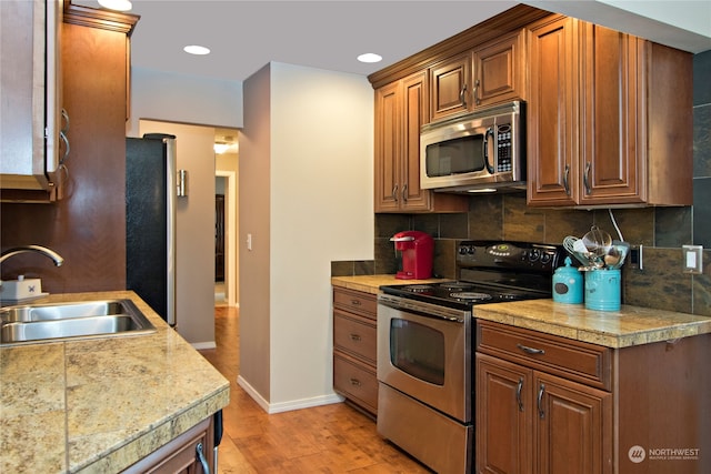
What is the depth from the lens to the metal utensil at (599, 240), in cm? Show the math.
Opposite edges: (584, 234), (609, 250)
Real size across the view ≈ 13.5 cm
Size in pixels = √((609 − 584)² + (250 − 234)²) = 30 px
Focal length ≈ 520 px
Distance = focal length × real size ÷ size in pixels = 520 × 13.5 ÷ 30 = 234.0 cm
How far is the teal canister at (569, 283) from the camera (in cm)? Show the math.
Opposite edges: (567, 256), (567, 304)
Real size across the view ≈ 22.2 cm
Size in pixels = 304 − 256 = 48 px
Distance = focal length × real size ÷ size in pixels = 520 × 22.2 ÷ 48 = 240.5 cm
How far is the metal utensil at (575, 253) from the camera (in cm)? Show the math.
Opposite edges: (563, 238), (589, 264)
Real size across the view ≈ 16.4 cm
Size in pixels = √((589 − 563)² + (264 − 238)²) = 37 px
Distance = focal length × real size ÷ size in pixels = 520 × 16.4 ÷ 37 = 230.5 cm
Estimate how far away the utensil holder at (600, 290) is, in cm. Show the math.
Opposite edges: (602, 268), (602, 311)
Real size across the view ≈ 18.1 cm
Size in pixels = 311 − 268 = 43 px
Distance = focal length × real size ÷ size in pixels = 520 × 18.1 ÷ 43 = 218.9 cm
